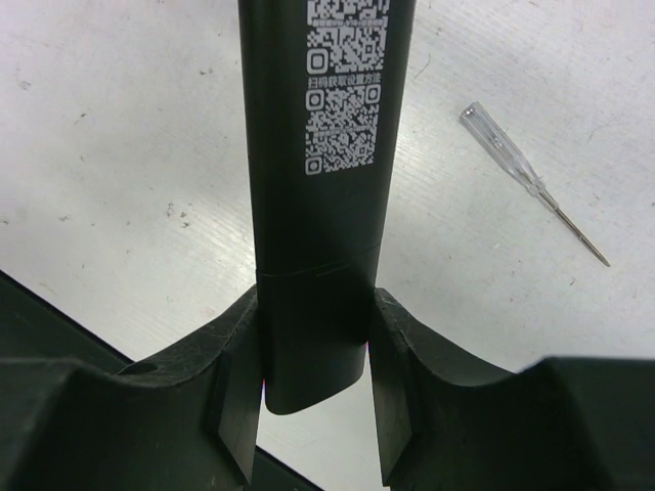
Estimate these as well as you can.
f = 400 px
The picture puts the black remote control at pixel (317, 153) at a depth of 9.9 centimetres.
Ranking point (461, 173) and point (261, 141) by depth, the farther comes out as point (461, 173).
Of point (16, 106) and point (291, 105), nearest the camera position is point (291, 105).
